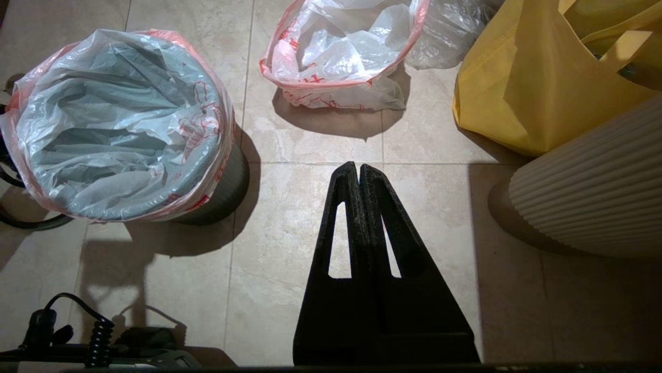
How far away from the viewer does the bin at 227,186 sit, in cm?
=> 59.2 centimetres
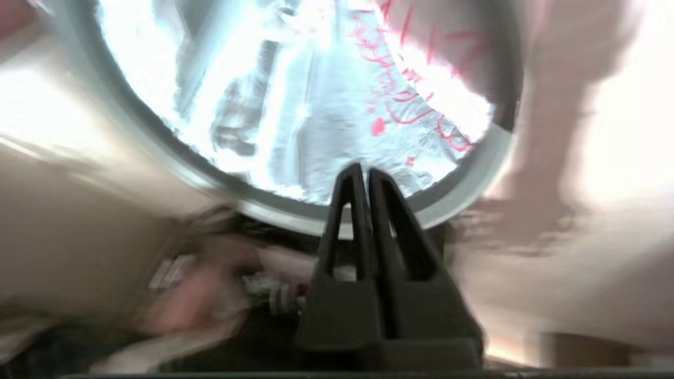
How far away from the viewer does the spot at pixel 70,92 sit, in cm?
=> 73.0 centimetres
